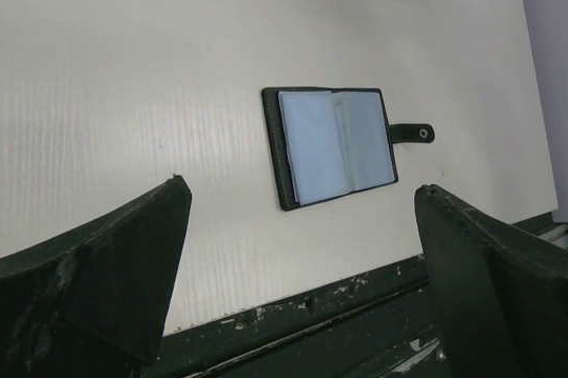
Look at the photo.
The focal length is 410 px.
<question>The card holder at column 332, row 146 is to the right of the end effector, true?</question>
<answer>Yep</answer>
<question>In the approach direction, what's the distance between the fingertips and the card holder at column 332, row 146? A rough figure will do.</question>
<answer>0.16 m</answer>
